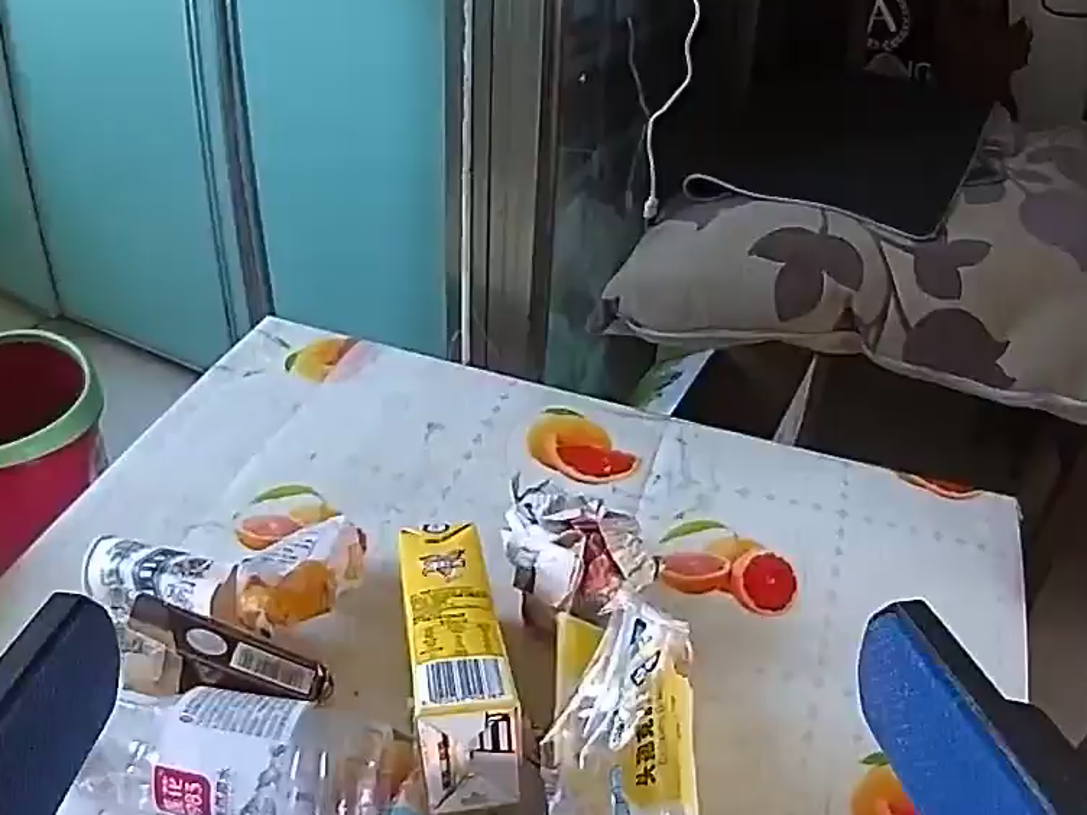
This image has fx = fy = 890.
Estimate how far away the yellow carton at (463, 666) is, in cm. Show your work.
Actual span ≈ 3.7 cm
Edge pixels: (411, 674), (508, 660)
Span in the image = √((508 - 411)² + (674 - 660)²) = 98 px
Depth = focal length × actual span / span in the image = 890 × 3.7 / 98 = 33.6 cm
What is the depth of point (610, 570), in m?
0.408
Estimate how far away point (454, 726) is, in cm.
30.1
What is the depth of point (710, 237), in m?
0.777
